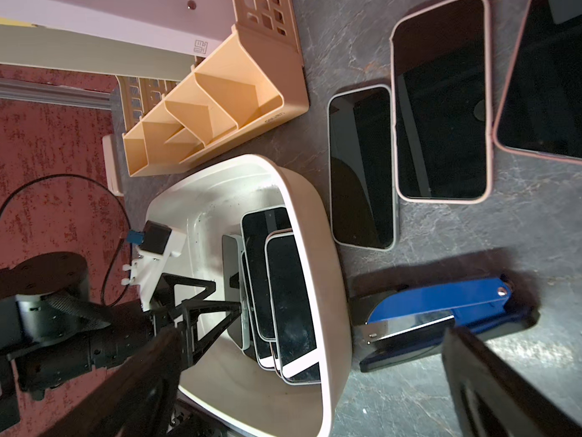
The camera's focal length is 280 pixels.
What is the lateral distance, with direction, from the gripper tips to the phone at (360, 110)? I need it in cm. Count right as positive. -> 4.9
Forward gap along the gripper's axis between gripper tips and the phone at (360, 110)? I need it in cm. -> 22.6
How much should the hand move up or down, in its own frame, to line up with the phone at (360, 110)? I need it in cm. Count up as positive. -> 2.5
